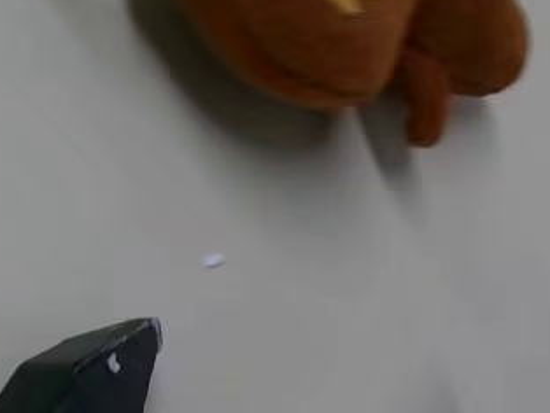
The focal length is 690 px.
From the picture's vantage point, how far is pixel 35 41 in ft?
0.45

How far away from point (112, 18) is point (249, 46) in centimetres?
3.2

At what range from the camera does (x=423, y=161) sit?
0.19 meters

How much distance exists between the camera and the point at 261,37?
13.4 centimetres

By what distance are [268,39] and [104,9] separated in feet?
0.12

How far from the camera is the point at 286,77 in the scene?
137 millimetres

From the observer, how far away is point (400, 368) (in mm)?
149

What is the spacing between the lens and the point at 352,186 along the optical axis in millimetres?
168

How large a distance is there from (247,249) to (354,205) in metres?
0.04

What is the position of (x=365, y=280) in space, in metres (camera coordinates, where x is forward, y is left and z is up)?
(0.156, -0.020, -0.017)

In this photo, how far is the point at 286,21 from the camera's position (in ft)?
0.43

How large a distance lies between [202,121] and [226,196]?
0.02 metres

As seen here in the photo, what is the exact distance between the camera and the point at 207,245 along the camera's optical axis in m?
0.14

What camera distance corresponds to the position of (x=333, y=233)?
0.515 feet

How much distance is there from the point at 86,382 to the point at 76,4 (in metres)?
0.09

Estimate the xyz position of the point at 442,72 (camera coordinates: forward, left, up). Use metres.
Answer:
(0.179, -0.043, 0.034)

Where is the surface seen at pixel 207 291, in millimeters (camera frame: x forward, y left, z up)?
(130, 13, -16)

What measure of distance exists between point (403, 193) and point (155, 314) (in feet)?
0.27
